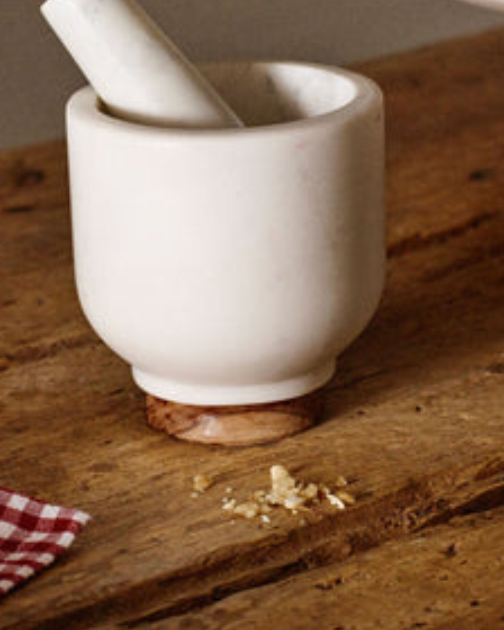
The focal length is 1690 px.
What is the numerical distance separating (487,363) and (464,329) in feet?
0.16

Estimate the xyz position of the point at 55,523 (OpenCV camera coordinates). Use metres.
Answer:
(-0.09, 0.10, 0.78)

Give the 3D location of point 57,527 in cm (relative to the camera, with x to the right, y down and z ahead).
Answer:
(-9, 10, 78)

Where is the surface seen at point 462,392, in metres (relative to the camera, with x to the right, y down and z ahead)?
(0.11, 0.04, 0.91)

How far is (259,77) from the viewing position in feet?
2.93

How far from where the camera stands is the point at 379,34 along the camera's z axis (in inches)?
85.3

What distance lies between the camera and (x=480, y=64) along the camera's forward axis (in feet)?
4.91

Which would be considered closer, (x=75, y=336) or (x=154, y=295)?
(x=154, y=295)

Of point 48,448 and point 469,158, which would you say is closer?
point 48,448

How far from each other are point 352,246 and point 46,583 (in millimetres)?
216

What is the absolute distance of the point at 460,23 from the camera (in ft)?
7.47

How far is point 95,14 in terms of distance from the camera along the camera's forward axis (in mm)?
818

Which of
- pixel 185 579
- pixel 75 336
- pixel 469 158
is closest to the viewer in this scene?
pixel 185 579

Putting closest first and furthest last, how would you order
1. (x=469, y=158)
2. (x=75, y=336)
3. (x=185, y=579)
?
(x=185, y=579), (x=75, y=336), (x=469, y=158)

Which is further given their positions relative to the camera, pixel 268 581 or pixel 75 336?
pixel 75 336

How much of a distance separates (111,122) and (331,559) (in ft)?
0.74

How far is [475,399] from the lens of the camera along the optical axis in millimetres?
899

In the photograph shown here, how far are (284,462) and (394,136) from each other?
54 cm

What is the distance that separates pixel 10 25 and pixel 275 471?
3.74 ft

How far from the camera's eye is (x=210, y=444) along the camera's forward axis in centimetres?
86

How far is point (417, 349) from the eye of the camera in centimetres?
96

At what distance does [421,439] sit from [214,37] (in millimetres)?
1191

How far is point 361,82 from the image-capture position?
0.84 metres
